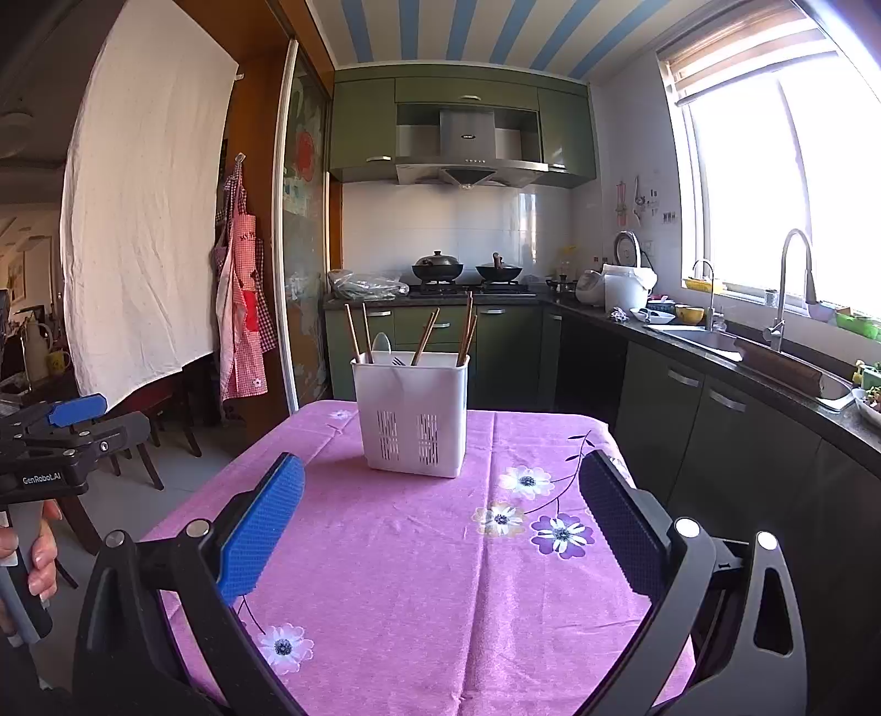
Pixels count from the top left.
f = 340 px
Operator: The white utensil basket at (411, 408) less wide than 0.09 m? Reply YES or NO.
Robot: NO
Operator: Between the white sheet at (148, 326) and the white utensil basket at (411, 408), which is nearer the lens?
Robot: The white utensil basket
